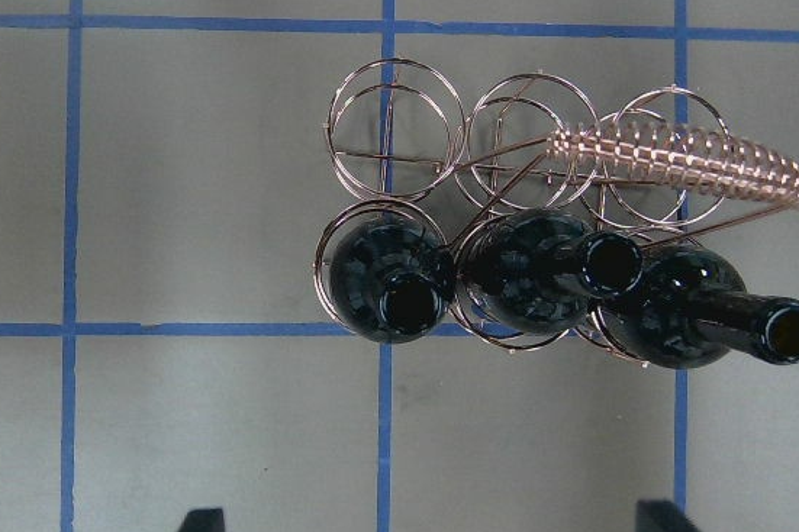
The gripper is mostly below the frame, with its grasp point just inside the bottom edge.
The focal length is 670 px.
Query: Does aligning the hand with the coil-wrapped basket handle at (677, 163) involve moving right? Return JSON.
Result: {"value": true}
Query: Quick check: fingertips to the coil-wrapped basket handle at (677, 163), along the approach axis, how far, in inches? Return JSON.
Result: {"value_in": 2}
